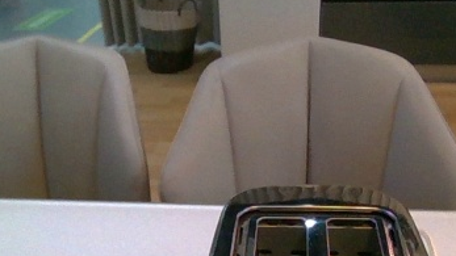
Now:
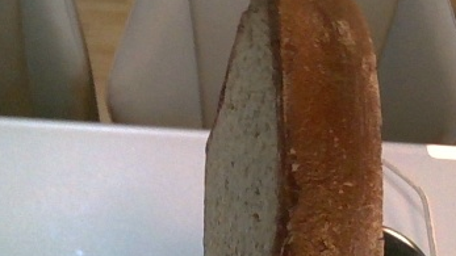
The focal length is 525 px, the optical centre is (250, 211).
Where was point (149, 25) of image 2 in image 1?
[195, 131]
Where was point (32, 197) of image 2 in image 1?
[93, 250]
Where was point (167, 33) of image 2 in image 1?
[209, 137]
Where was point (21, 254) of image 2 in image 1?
out of view
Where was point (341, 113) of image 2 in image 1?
moved
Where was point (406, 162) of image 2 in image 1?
hidden
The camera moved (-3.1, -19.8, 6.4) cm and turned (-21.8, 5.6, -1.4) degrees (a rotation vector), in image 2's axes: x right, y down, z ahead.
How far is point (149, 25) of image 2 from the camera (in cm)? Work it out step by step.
Match in image 1: (195, 131)
Lens distortion: small
Corrected for the turn = (195, 131) rotated by (21.8, -5.6, 1.4) degrees = (135, -104)
Parallax in y = -104 − 25 = -129 px
Pixels from centre = -104 − 211 = -315 px
Depth = (focal length × move down − pixels from centre × move ahead) / parallax = (525 × (-19.8) − (-315) × 6.4) / (-129) = (-10395 − (-2016)) / (-129) = -8379 / (-129) = 65.0 cm
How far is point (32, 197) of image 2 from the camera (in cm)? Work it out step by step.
Match in image 1: (93, 250)
Lens distortion: small
Corrected for the turn = (93, 250) rotated by (21.8, -5.6, 1.4) degrees = (27, 37)
Parallax in y = 37 − 197 = -160 px
Pixels from centre = 37 − 211 = -174 px
Depth = (focal length × move down − pixels from centre × move ahead) / parallax = (525 × (-19.8) − (-174) × 6.4) / (-160) = (-10395 − (-1113.6)) / (-160) = -9281.4 / (-160) = 58.0 cm
